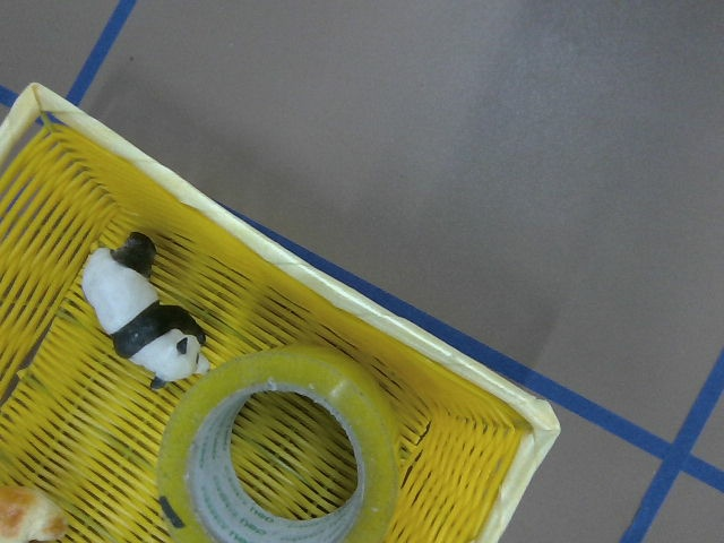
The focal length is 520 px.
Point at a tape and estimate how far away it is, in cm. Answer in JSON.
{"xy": [205, 500], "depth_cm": 25.2}
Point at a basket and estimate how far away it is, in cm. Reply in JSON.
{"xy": [84, 421], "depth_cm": 30.0}
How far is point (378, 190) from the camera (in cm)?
30.3
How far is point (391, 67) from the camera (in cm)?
30.6
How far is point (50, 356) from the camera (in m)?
0.301
